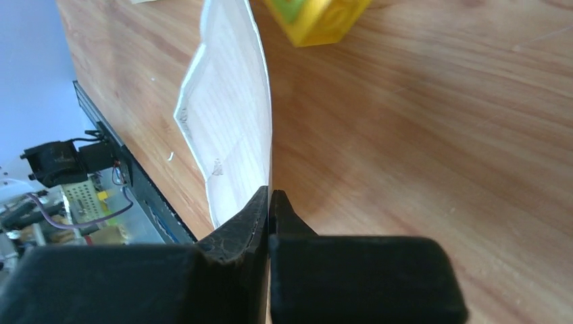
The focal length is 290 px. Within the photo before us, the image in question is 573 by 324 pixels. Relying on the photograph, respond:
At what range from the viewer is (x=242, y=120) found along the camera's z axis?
0.797 feet

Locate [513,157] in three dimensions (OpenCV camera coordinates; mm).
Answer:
(93, -1, 116)

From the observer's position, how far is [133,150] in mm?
552

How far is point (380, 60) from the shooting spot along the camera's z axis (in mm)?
143

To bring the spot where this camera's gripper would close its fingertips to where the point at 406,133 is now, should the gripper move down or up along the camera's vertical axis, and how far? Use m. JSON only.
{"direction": "up", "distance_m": 0.032}

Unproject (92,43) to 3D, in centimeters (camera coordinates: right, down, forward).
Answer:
(-35.1, -21.5, 52.8)

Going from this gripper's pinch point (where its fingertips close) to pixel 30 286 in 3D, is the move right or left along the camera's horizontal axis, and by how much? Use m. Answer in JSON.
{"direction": "left", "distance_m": 0.021}

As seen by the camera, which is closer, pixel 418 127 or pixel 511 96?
pixel 511 96

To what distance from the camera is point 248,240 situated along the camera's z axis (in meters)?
0.081

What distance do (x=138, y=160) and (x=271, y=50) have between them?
45.6 centimetres

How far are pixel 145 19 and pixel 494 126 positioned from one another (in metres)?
0.355

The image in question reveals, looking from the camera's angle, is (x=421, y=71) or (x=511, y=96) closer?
(x=511, y=96)

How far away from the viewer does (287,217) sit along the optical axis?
101 mm

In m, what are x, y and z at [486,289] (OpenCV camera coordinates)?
(0.099, 0.064, 0.141)

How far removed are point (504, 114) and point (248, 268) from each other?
115 mm

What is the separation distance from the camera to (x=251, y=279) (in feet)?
0.217

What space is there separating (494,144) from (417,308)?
0.390 ft

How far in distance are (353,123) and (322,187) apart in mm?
55

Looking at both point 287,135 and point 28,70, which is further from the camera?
point 28,70

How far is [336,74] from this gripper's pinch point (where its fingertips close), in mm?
77

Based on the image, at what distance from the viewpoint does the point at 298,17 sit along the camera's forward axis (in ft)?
0.428

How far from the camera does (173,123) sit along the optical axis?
36.3 cm

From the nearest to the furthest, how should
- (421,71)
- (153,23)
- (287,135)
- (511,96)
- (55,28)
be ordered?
1. (511,96)
2. (421,71)
3. (287,135)
4. (153,23)
5. (55,28)

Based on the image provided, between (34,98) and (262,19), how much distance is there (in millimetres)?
864

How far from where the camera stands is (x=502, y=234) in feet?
0.419

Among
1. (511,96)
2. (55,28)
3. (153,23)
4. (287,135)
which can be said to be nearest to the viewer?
(511,96)

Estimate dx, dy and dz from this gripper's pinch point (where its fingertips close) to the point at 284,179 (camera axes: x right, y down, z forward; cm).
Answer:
(0.6, -0.2, 8.3)
